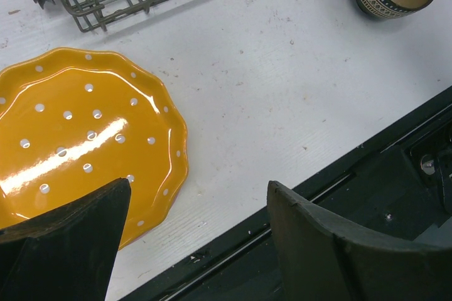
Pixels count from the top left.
<question>How far forward along the gripper's axis does the orange white-dotted scalloped plate at (x=74, y=122) sit relative to the gripper's fingertips? Report lengths in centimeters.</question>
<answer>11 cm.</answer>
<question>Is the orange white-dotted scalloped plate at (x=74, y=122) on the gripper's right or left side?</question>
<answer>Left.</answer>
